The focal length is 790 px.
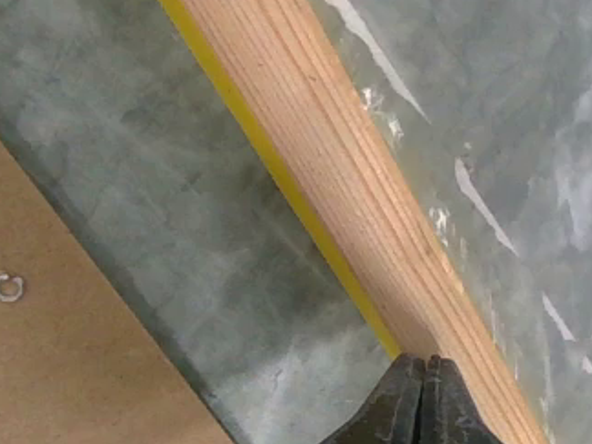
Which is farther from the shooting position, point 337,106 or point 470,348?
point 470,348

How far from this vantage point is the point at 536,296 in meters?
0.176

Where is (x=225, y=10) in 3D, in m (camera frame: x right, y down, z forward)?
(-0.010, -0.032, 0.126)

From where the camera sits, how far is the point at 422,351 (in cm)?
15.4

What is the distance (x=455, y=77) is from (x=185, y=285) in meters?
0.065

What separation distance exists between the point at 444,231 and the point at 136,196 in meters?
0.061

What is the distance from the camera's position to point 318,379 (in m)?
0.165

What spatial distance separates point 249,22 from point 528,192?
74mm

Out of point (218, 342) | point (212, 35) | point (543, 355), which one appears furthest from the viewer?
point (543, 355)

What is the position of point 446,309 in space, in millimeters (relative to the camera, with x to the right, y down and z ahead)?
(29, 17, 151)

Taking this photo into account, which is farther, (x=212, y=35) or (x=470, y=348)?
(x=470, y=348)

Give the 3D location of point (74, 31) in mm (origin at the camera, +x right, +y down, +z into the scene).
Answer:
(-33, -29, 135)

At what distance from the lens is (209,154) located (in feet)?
0.478

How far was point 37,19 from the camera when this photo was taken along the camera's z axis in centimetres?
13.3

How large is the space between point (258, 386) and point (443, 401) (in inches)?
2.26

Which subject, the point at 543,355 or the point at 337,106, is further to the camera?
the point at 543,355

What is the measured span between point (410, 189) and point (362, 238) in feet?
0.073

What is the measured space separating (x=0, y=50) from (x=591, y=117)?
11.4 cm

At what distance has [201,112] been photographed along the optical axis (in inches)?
5.65

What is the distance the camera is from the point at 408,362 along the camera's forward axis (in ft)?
0.443

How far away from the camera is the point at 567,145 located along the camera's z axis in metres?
0.167

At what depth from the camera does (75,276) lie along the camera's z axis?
141mm

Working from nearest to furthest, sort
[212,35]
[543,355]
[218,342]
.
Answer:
1. [212,35]
2. [218,342]
3. [543,355]
